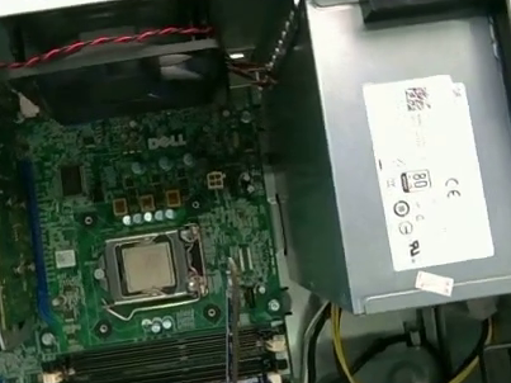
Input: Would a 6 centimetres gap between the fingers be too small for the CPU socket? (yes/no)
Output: No.
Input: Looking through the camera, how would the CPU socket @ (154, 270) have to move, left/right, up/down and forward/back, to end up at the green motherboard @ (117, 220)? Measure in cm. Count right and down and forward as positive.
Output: [-2.6, -3.4, 0.7]
